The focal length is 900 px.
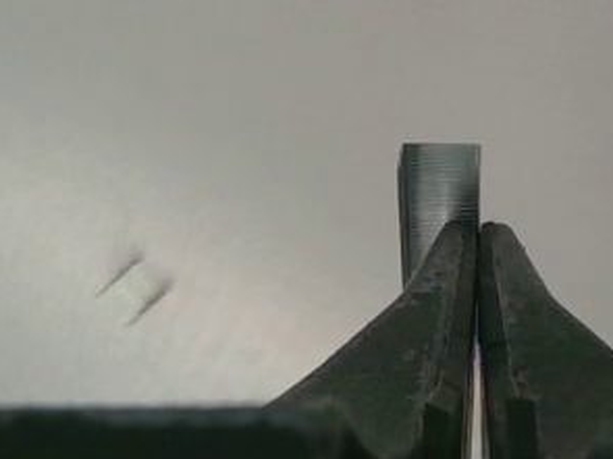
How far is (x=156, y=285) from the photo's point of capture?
276 mm

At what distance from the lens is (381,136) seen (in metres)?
0.239

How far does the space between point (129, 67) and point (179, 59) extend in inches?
0.58

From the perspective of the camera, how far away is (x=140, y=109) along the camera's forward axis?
0.256m

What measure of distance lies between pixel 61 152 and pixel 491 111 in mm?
122

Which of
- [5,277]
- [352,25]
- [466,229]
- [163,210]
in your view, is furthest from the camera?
[5,277]

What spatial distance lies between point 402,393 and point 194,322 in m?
0.202

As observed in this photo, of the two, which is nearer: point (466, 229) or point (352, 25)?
point (466, 229)

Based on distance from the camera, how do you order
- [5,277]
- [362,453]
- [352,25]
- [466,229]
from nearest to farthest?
[362,453] → [466,229] → [352,25] → [5,277]

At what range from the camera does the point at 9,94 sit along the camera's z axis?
0.266 m

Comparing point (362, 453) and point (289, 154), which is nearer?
point (362, 453)

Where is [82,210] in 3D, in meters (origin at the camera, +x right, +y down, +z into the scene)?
(-0.062, -0.006, 0.274)

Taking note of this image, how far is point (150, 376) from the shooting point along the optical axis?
28.9cm

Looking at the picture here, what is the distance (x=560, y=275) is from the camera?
0.786ft

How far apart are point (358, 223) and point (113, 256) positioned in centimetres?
7.4

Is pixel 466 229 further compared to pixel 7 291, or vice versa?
pixel 7 291

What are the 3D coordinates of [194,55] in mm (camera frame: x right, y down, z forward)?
(-29, -47, 246)

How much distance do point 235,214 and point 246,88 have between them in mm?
37

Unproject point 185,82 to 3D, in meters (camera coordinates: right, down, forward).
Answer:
(-0.031, -0.040, 0.249)

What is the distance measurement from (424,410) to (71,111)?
0.206 meters

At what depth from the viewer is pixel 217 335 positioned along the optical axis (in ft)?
0.910

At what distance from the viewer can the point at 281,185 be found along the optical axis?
0.830 feet

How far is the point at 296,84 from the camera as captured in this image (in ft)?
0.789
